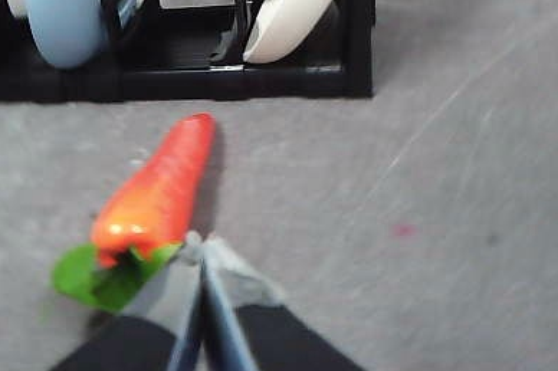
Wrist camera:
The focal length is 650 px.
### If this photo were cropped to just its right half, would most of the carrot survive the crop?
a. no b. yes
a

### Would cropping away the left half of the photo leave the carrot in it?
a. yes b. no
b

